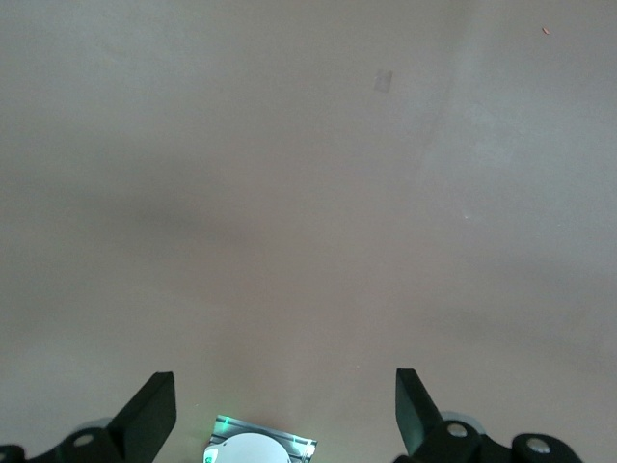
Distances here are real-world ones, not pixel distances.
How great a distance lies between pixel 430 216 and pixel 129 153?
1.571 feet

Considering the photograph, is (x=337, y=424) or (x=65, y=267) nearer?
(x=65, y=267)

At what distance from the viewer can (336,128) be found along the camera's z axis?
555 millimetres

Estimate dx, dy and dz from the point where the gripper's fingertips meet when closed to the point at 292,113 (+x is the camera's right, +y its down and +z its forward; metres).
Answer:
(-0.018, -0.243, 0.386)

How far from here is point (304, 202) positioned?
588 millimetres

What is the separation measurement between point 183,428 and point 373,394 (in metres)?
0.373

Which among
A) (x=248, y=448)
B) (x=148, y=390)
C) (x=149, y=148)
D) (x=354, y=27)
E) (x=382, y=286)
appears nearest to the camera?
(x=148, y=390)

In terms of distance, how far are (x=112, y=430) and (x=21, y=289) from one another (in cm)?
69.2

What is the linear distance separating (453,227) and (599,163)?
232 mm

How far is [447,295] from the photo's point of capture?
626 millimetres

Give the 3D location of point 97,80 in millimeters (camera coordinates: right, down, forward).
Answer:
(-315, -229, 546)

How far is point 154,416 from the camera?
0.130 m

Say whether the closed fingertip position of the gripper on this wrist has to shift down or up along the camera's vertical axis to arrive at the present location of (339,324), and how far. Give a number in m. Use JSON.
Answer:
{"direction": "down", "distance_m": 0.092}

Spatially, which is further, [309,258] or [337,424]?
[337,424]

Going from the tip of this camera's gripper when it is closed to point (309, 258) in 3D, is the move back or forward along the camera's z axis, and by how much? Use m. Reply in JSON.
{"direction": "forward", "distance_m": 0.450}

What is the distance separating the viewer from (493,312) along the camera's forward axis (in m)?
0.632

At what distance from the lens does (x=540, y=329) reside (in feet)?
2.097

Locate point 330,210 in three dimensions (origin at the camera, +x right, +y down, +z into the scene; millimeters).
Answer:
(29, -39, 591)

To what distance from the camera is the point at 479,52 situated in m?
0.521

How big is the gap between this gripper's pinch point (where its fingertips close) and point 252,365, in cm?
54.8

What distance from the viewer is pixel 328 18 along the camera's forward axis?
51.4 cm

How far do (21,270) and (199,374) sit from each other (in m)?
0.353

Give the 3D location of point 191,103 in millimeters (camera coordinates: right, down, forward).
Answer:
(-178, -195, 551)

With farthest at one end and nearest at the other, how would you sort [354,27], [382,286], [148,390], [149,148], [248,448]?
[248,448] → [382,286] → [149,148] → [354,27] → [148,390]

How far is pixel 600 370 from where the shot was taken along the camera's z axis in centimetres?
65.9

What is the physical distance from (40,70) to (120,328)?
427 millimetres

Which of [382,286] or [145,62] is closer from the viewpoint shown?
[145,62]
